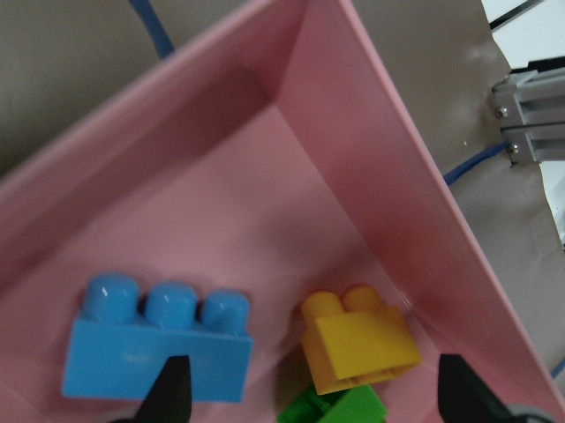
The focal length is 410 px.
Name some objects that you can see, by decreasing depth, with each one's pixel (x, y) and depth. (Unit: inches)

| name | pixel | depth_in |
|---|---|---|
| pink plastic box | [275, 158] | 10.6 |
| yellow toy block | [357, 339] | 10.4 |
| blue toy block | [116, 351] | 8.4 |

